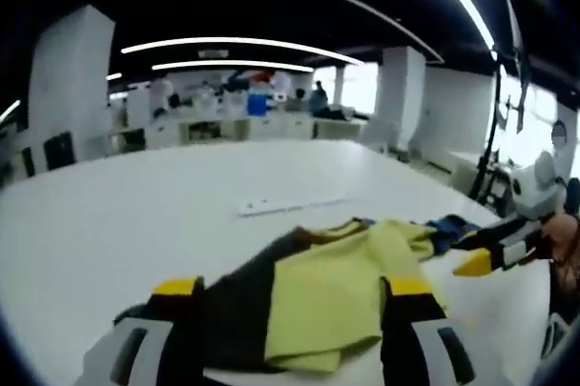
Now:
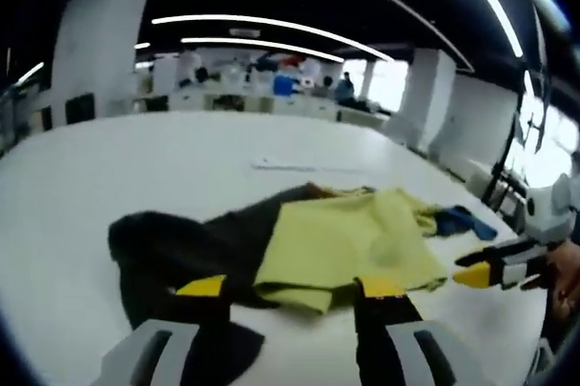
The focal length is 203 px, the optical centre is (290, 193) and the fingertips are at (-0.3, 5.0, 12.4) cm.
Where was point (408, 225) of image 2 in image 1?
[405, 256]
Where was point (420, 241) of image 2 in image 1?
[417, 269]
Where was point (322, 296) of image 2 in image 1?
[331, 357]
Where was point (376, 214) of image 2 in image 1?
[372, 254]
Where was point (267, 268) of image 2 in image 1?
[273, 340]
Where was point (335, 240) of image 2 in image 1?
[334, 295]
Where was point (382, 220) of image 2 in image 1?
[378, 259]
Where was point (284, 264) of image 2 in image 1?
[290, 332]
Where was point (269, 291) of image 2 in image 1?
[280, 359]
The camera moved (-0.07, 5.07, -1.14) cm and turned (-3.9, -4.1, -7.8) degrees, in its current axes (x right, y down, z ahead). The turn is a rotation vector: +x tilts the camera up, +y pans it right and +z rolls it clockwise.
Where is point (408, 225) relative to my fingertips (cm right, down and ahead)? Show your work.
In image 1: (405, 256)
Lens distortion: too large to triangulate
Estimated depth ≈ 24.7 cm
Right of the camera ≈ 16.6 cm
Down from the camera ≈ 4.5 cm
Offset = (right, down, depth) - fingertips = (16.6, 4.5, 24.7) - (-0.3, 5.0, 12.4) = (16.9, -0.5, 12.3) cm
Would the fingertips close on that exact spot? no
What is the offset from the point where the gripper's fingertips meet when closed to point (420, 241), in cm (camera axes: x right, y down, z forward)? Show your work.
In image 1: (417, 269)
Lens distortion: too large to triangulate
Estimated depth ≈ 23.6 cm
Right of the camera ≈ 18.2 cm
Down from the camera ≈ 6.8 cm
Offset = (right, down, depth) - fingertips = (18.2, 6.8, 23.6) - (-0.3, 5.0, 12.4) = (18.5, 1.8, 11.2) cm
Would the fingertips close on that exact spot? no
